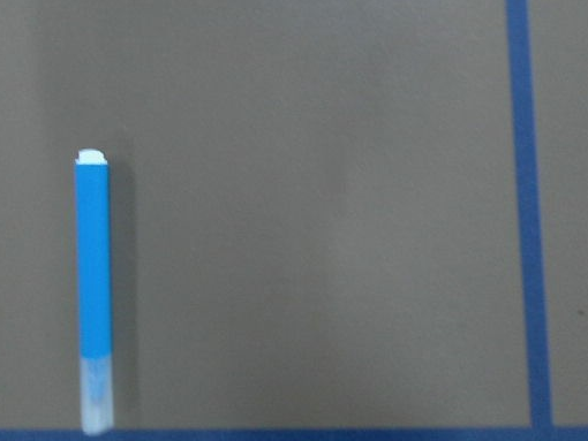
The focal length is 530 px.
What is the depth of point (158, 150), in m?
0.256
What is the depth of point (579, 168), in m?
0.241
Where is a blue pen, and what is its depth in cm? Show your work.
Pixel: (91, 165)
Edge pixels: (79, 292), (110, 291)
Span in pixels = √((110 - 79)² + (292 - 291)²) = 31 px
True span ≈ 1.4 cm
Distance from the camera = focal length · true span / span in pixels = 530 · 1.4 / 31 = 23.9 cm
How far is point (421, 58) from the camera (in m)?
0.247
